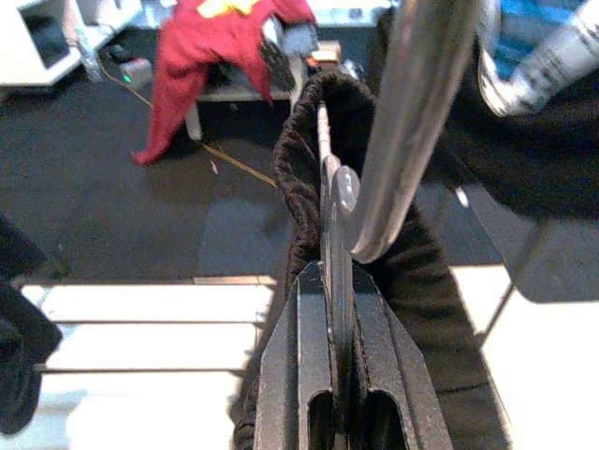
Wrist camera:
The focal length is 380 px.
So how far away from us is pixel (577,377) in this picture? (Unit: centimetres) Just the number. 85.7
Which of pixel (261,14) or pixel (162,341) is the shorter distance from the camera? pixel (162,341)
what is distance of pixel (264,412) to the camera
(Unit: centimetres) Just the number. 6.2
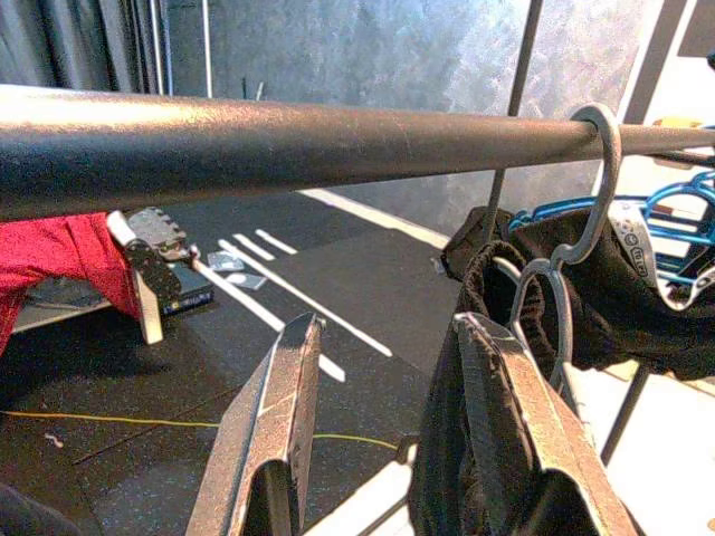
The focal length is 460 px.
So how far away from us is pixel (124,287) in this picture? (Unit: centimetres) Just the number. 107.6
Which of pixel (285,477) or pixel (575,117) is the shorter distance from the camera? pixel (285,477)
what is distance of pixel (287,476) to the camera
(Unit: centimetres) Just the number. 6.6
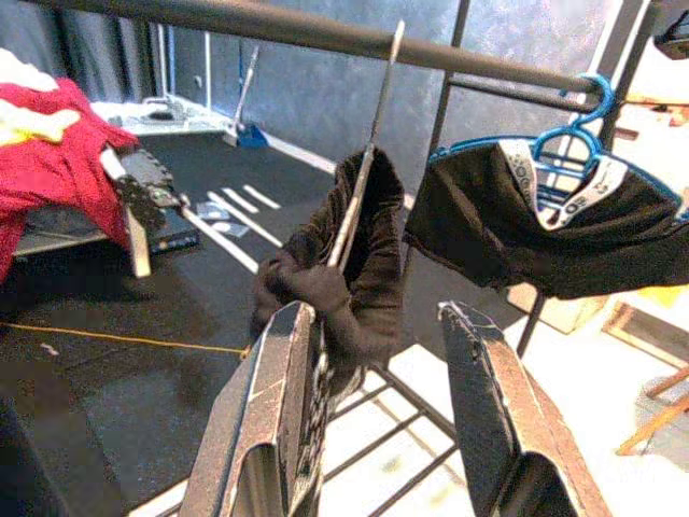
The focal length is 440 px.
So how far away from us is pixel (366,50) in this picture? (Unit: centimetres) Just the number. 28.0
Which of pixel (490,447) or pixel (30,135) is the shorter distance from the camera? pixel (490,447)
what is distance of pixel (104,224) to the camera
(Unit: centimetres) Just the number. 115.5
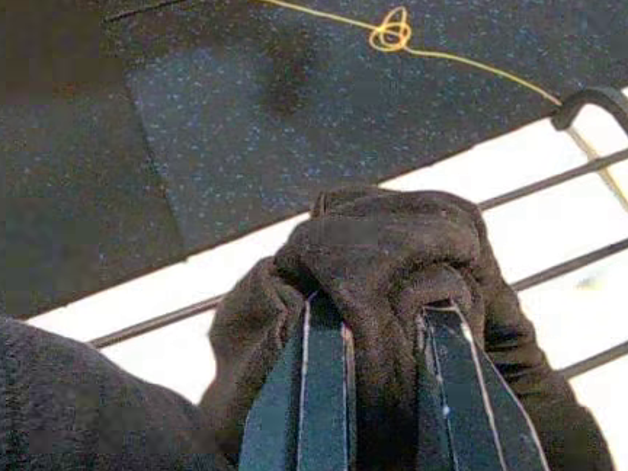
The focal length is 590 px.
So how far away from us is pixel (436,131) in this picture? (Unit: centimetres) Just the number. 88.2
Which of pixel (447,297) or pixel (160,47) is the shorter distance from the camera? pixel (447,297)
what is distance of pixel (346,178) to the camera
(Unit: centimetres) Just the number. 85.1
